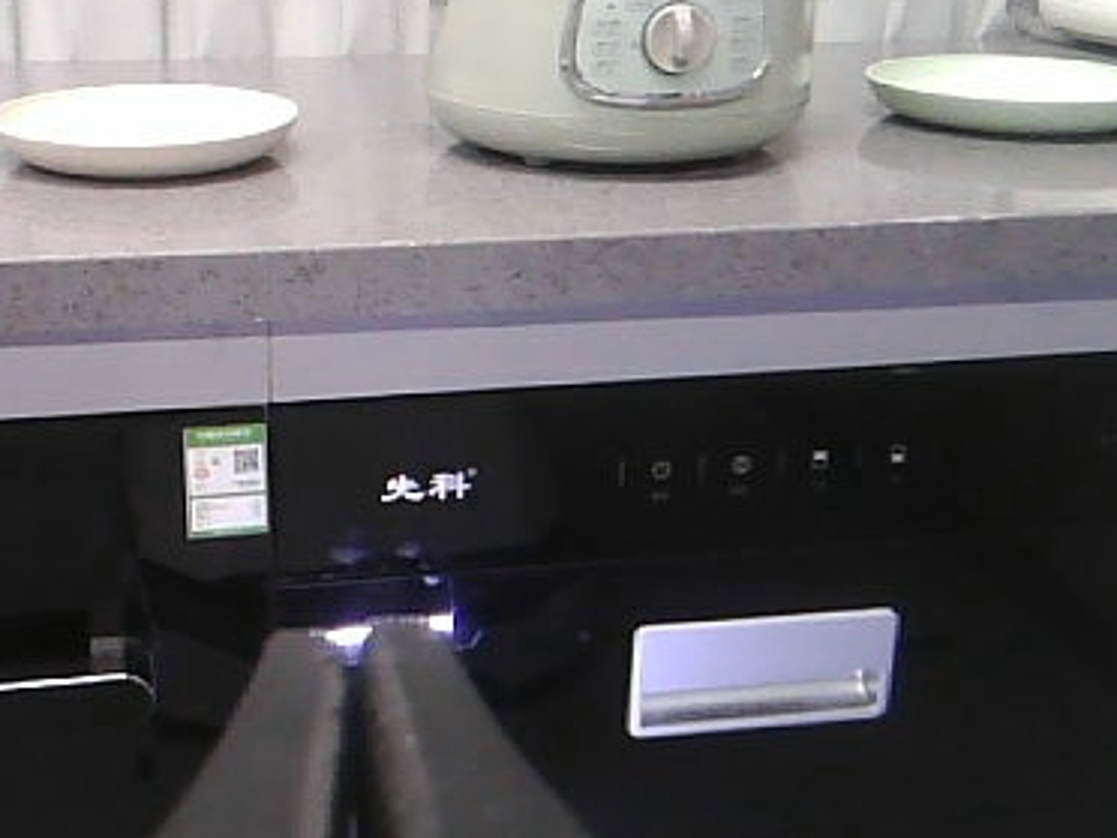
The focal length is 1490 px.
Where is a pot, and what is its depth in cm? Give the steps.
Location: (578, 52)
Edge pixels: (432, 47), (810, 39)
Size in pixels = √((810 - 432)² + (47 - 39)²) = 378 px
Actual size ≈ 22.7 cm
Distance from the camera = focal length × actual size / size in pixels = 1490 × 22.7 / 378 = 89.5 cm
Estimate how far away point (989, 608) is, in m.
0.90
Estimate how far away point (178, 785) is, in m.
0.86
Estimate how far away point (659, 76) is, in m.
0.85
